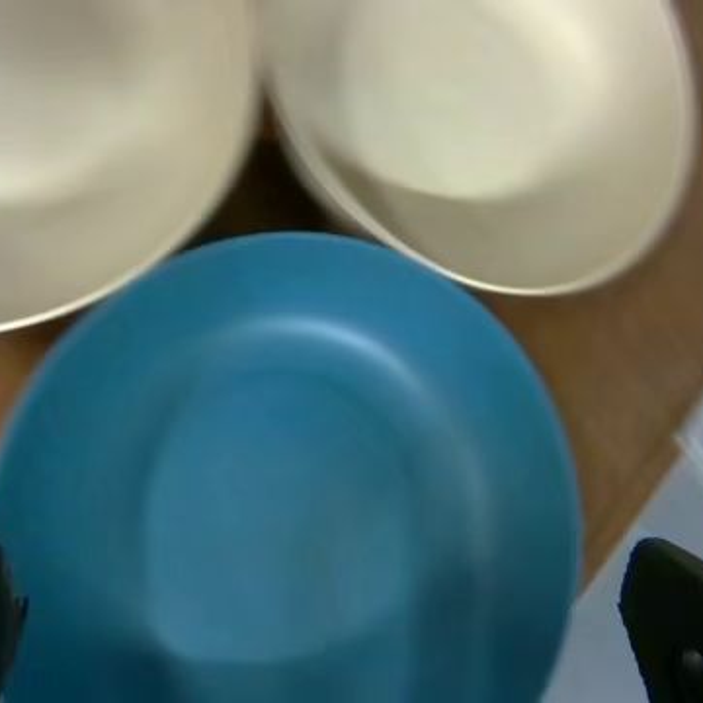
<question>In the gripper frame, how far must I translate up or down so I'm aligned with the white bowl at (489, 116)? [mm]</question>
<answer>up: 40</answer>
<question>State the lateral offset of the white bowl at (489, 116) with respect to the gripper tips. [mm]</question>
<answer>right: 78</answer>
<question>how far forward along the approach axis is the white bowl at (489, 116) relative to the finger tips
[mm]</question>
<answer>256</answer>
